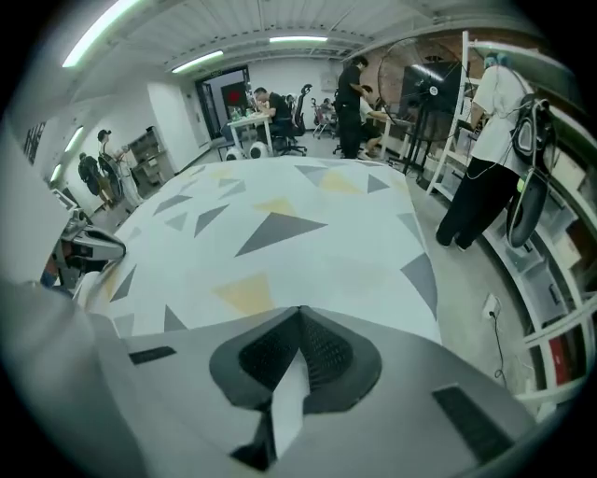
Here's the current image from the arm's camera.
Query: Estimate how far from the lens the spot at <304, 154> is.
(A) 2308 mm
(B) 1448 mm
(C) 909 mm
(D) 570 mm
Result: (A)
Query: Who is nearer to the camera, the spot at <320, 242> or the spot at <269, 133>?
(A) the spot at <269, 133>
(B) the spot at <320, 242>
Result: (B)
Query: Work out how far the spot at <395, 265> is from the camera's viewpoint.
(A) 243 mm
(B) 136 mm
(C) 77 mm
Result: (B)
